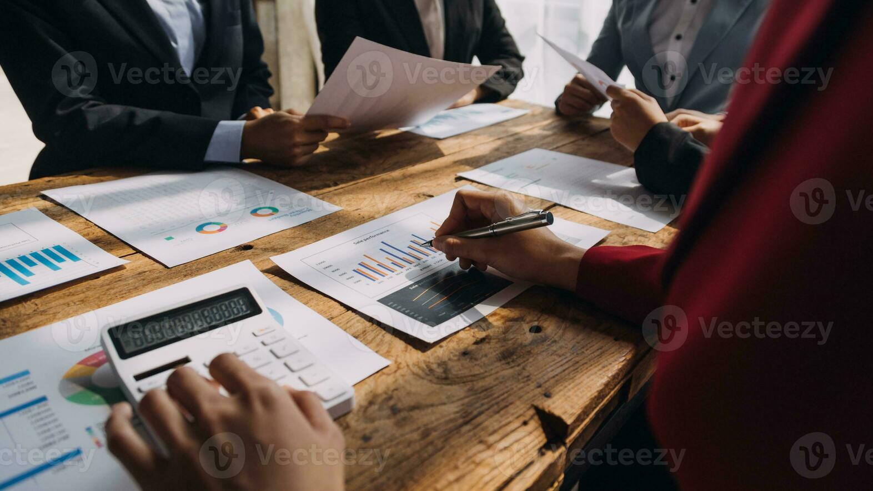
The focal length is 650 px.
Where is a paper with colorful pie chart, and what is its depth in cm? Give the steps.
Location: (190, 211)
Endpoints: (44, 191), (339, 209)
Size in pixels = sqrt((339 - 44)^2 + (209 - 191)^2) = 296 px
Real size: about 34.3 cm
Depth = focal length * real size / size in pixels = 650 * 34.3 / 296 = 75.3 cm
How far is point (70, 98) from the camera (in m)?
0.906
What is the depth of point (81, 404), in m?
0.441
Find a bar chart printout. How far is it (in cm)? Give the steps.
Location: (409, 273)
Endpoints: (271, 258), (593, 244)
Size in pixels = sqrt((593 - 271)^2 + (258 - 244)^2) = 322 px
Real size: about 30.9 cm
Depth = focal length * real size / size in pixels = 650 * 30.9 / 322 = 62.4 cm
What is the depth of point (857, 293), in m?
0.356
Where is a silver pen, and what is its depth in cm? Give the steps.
Location: (506, 226)
Endpoints: (421, 246), (553, 215)
Size in pixels = sqrt((553 - 421)^2 + (246 - 215)^2) = 136 px
Real size: about 13.2 cm
Depth = focal length * real size / size in pixels = 650 * 13.2 / 136 = 63.1 cm
